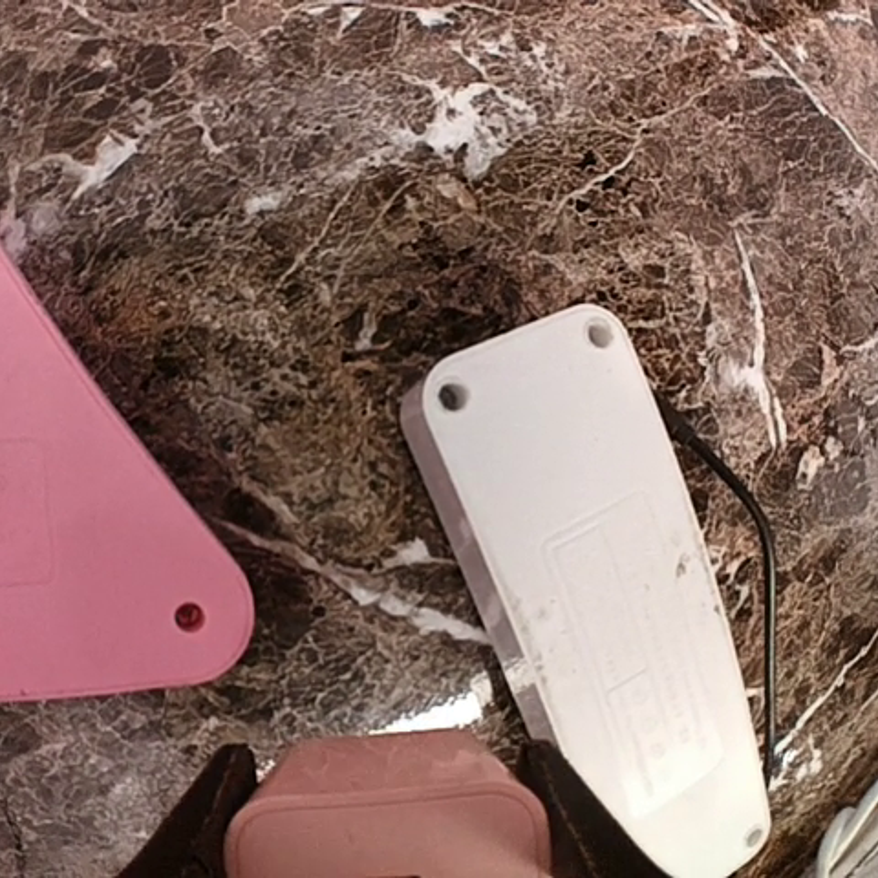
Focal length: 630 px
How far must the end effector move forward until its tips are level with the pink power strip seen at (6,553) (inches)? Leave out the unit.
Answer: 0.9
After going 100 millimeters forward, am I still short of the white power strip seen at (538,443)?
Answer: No
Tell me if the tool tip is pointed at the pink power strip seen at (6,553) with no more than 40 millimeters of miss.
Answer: No
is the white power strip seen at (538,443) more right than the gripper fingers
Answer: Yes
